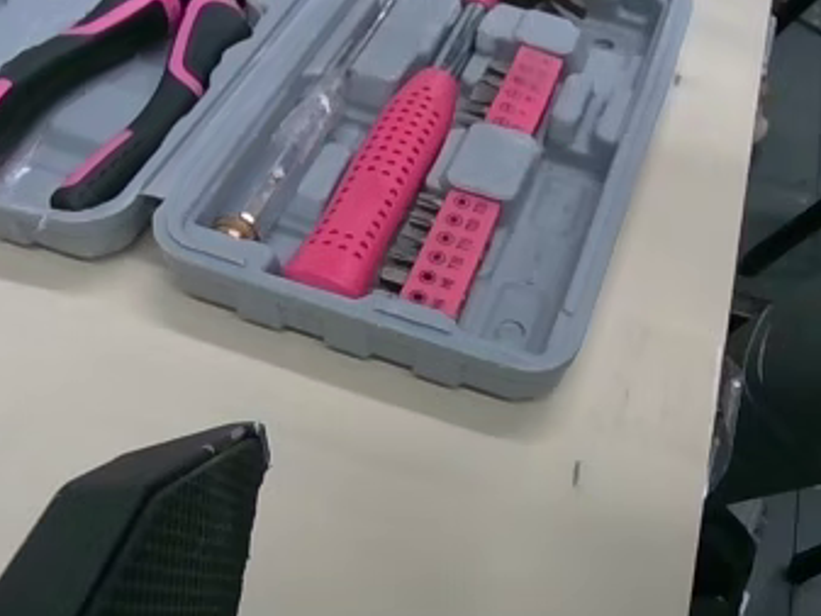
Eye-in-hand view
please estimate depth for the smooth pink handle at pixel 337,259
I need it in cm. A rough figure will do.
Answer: 25 cm or so.
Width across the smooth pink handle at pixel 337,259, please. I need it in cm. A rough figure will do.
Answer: 2 cm or so.
